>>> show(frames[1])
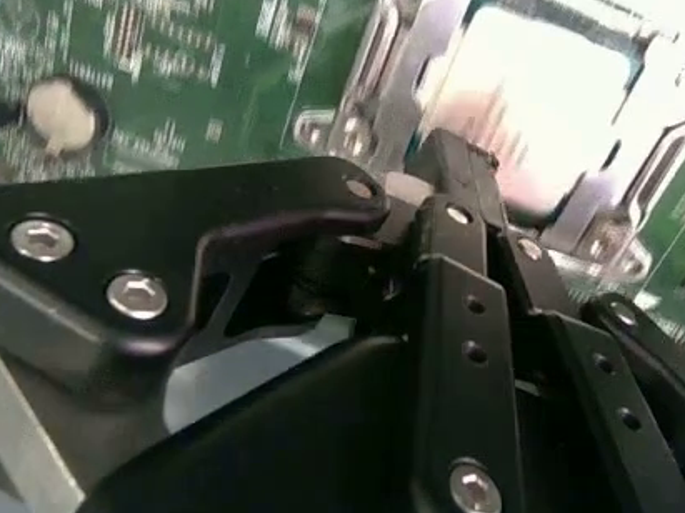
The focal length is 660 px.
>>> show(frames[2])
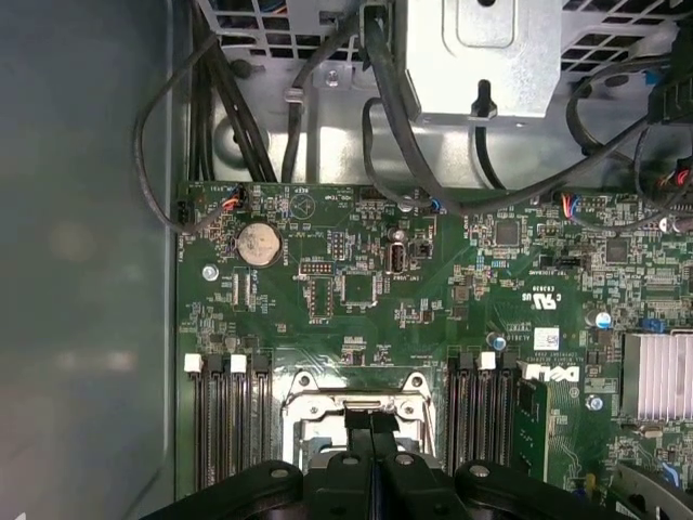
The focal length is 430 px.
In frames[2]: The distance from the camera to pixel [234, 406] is 0.212 m.
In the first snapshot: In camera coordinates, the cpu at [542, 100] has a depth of 0.153 m.
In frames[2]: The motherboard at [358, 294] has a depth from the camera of 0.216 m.
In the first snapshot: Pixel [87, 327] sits 0.070 m from the camera.
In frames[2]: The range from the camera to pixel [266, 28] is 0.187 m.
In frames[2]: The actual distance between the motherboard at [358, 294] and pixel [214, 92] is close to 0.129 m.
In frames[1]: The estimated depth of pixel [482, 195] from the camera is 0.146 m.
